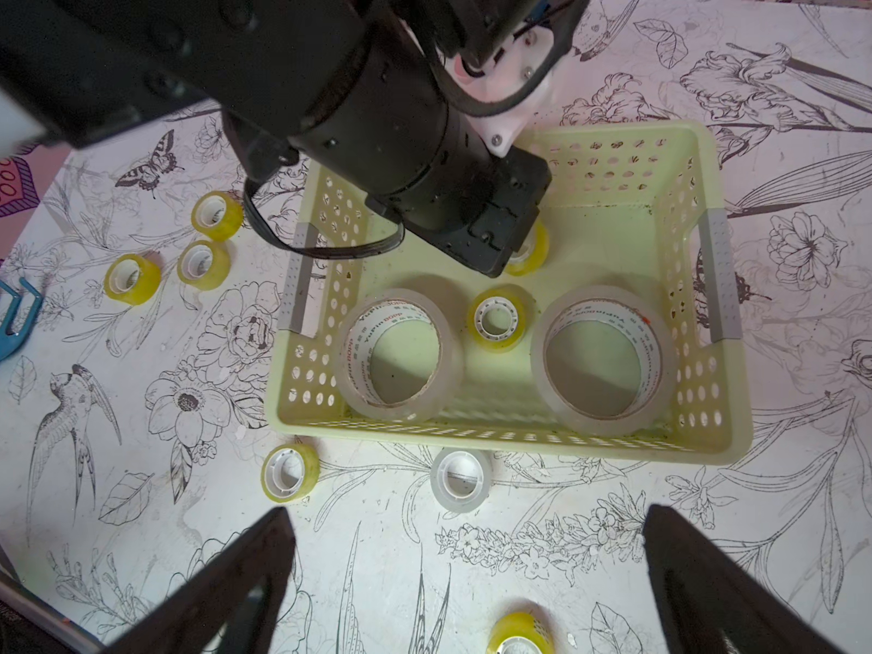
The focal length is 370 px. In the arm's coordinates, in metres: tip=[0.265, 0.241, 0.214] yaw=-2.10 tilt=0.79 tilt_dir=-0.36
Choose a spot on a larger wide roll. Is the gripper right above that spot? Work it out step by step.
Larger wide roll: at (608, 305)
Going straight down, the gripper lands at: (514, 477)
Error right in the image ≈ 0.074 m
Error up in the image ≈ 0.115 m
Image right, in the arm's axes = (cos(yaw), sin(yaw)) = (cos(-2.10), sin(-2.10)) = (-0.505, -0.863)
Image up, in the arm's axes = (-sin(yaw), cos(yaw)) = (0.863, -0.505)
Move = error right × image right + error up × image up = 0.074 × (-0.505, -0.863) + 0.115 × (0.863, -0.505) = (0.062, -0.122) m
Target = tip + move = (0.265, 0.241) + (0.062, -0.122) = (0.327, 0.119) m
Distance to move = √(0.062² + (-0.122)²) = 0.137 m
Lined up (within 0.02 m)? 0.137 ≥ 0.02, so no
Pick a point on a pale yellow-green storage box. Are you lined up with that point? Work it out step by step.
Pale yellow-green storage box: at (634, 189)
Going straight down, the gripper lands at: (514, 477)
Error right in the image ≈ 0.108 m
Error up in the image ≈ 0.218 m
Image right, in the arm's axes = (cos(yaw), sin(yaw)) = (cos(-2.10), sin(-2.10)) = (-0.505, -0.863)
Image up, in the arm's axes = (-sin(yaw), cos(yaw)) = (0.863, -0.505)
Move = error right × image right + error up × image up = 0.108 × (-0.505, -0.863) + 0.218 × (0.863, -0.505) = (0.134, -0.203) m
Target = tip + move = (0.265, 0.241) + (0.134, -0.203) = (0.399, 0.038) m
Distance to move = √(0.134² + (-0.203)²) = 0.243 m
Lined up (within 0.02 m)? 0.243 ≥ 0.02, so no
